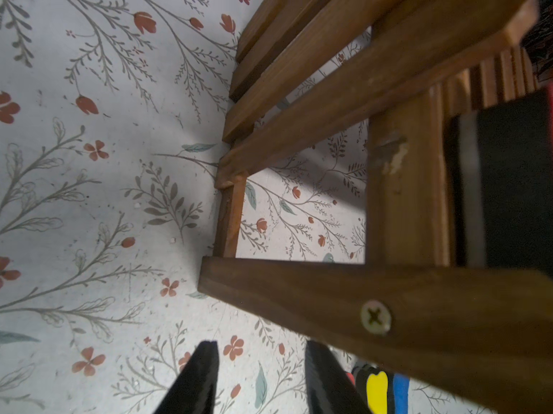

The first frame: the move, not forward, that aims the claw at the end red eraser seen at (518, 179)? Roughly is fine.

Right 6 centimeters / up 7 centimeters.

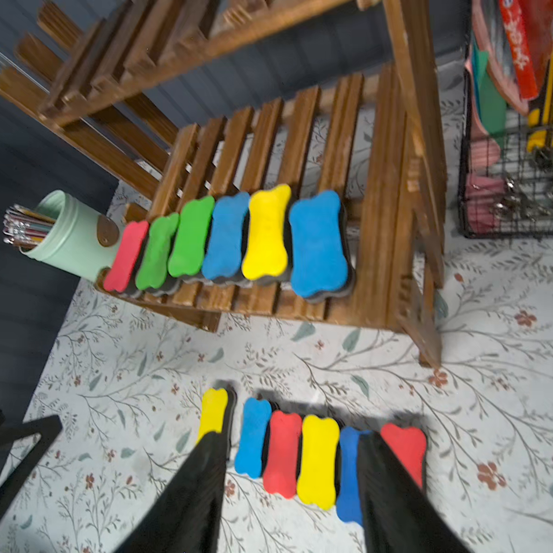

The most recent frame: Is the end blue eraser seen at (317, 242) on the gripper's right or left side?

Right.

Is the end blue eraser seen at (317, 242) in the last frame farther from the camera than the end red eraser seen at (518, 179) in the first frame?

Yep.

